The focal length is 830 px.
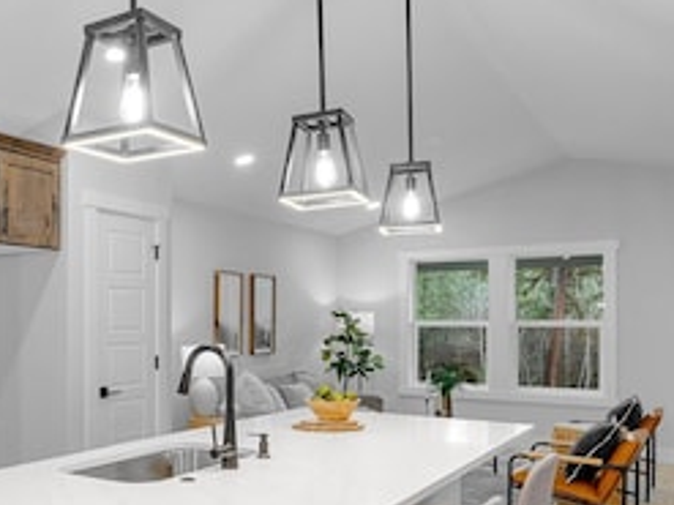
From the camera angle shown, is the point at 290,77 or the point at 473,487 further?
the point at 290,77

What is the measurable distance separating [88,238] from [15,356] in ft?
2.62

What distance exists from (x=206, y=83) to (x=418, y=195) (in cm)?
161

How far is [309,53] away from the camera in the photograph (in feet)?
16.2

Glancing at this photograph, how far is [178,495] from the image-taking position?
206 cm

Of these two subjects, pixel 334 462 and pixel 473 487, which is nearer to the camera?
pixel 334 462

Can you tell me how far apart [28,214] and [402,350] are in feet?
18.5

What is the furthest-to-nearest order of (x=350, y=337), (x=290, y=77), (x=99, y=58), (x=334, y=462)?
(x=350, y=337)
(x=290, y=77)
(x=334, y=462)
(x=99, y=58)

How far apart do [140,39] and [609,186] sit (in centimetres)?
720

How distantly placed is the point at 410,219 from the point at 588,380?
537cm

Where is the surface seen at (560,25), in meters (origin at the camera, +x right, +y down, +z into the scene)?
(1.08, -1.14, 4.79)

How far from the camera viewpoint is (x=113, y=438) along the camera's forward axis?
15.3 feet

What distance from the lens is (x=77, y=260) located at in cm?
451

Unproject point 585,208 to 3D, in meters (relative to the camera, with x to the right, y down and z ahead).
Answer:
(2.22, -0.37, 8.67)

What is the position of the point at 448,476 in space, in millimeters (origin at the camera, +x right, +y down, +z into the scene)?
(308, 656, 2518)

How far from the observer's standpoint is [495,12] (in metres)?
4.75

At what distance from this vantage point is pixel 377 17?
4.68 metres

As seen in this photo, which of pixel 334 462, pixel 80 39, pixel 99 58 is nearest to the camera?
pixel 99 58

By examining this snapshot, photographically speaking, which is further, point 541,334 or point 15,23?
point 541,334

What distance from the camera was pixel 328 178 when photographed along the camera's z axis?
3.17 m

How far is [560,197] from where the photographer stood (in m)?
8.76

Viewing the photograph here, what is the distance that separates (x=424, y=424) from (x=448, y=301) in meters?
5.57

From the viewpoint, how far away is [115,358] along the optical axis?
472cm
